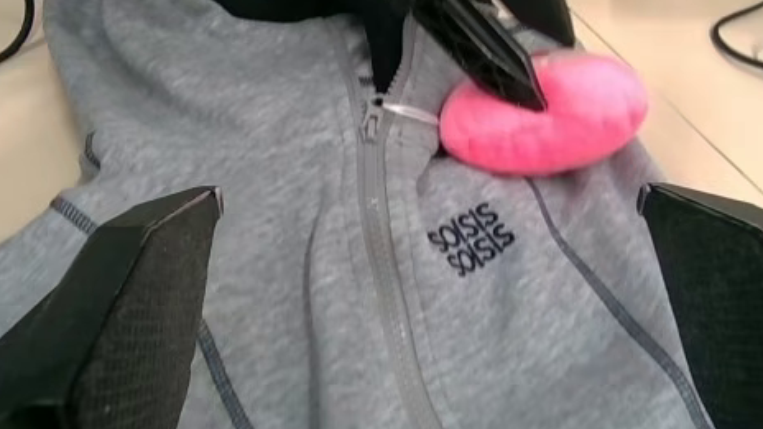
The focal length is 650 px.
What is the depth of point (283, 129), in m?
0.30
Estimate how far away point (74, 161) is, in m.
0.32
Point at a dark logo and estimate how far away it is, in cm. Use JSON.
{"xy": [471, 239], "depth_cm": 27.4}
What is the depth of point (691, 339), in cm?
8.7
